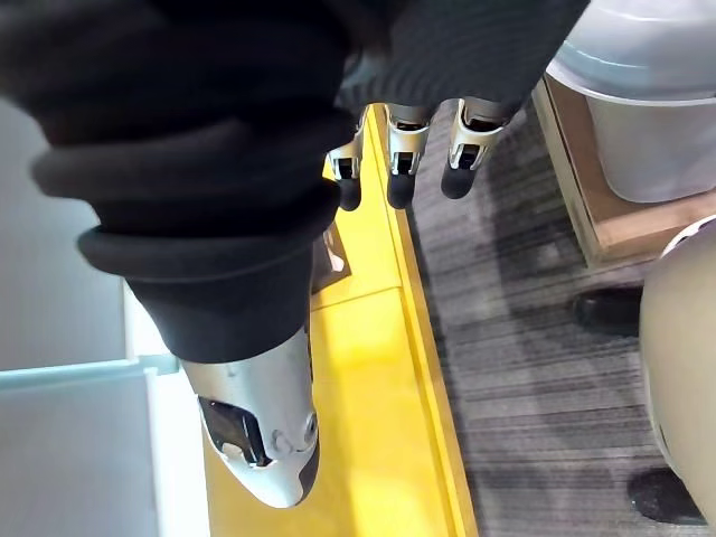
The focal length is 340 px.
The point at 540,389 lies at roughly 0.538 m from the camera.
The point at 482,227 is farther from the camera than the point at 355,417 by 0.162 m.
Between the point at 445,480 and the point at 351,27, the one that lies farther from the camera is the point at 445,480.
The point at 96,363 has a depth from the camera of 0.800 m.
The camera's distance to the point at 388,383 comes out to 0.422 m.
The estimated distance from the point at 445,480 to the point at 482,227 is 0.407 m.
